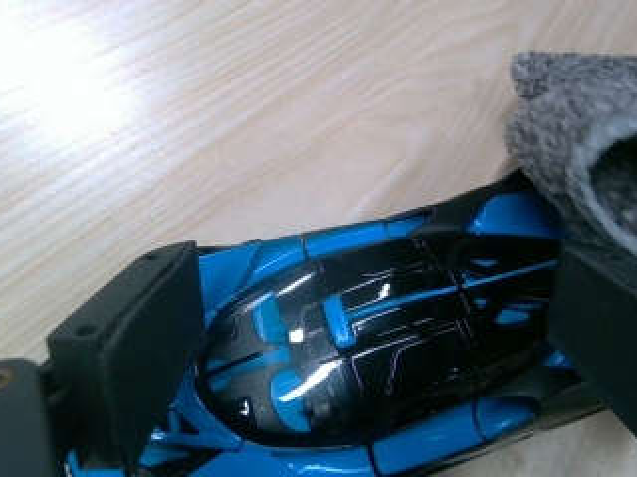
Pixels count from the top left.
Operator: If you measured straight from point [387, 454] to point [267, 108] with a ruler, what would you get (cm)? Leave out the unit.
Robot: 14.5
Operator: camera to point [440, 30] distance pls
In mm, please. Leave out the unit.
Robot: 226
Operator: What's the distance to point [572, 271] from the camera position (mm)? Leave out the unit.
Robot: 81
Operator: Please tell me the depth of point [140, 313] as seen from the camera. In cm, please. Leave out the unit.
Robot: 7.0
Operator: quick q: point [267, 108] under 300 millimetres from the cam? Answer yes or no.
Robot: Yes
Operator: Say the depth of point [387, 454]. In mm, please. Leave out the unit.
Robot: 82
